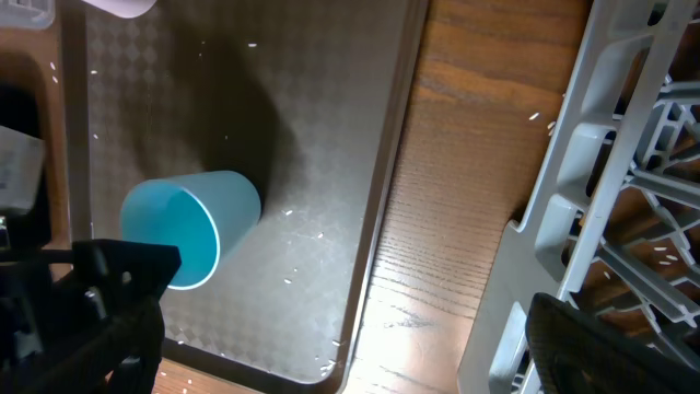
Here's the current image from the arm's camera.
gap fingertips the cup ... 22.4 centimeters.
